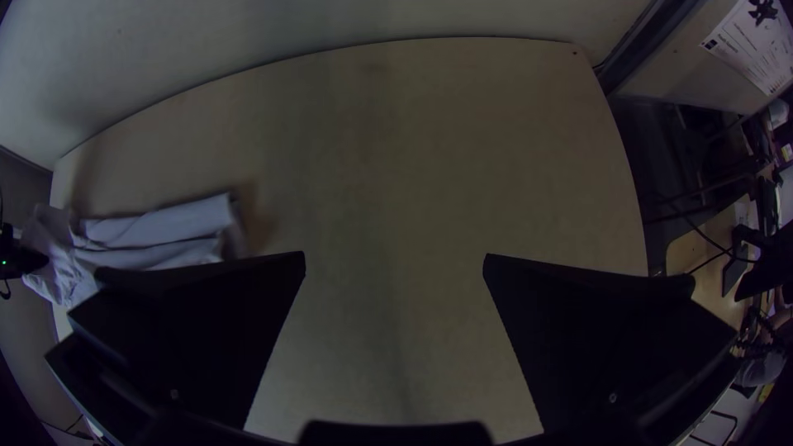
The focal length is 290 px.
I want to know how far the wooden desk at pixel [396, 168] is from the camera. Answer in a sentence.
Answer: The camera is 282mm from the wooden desk at pixel [396, 168].
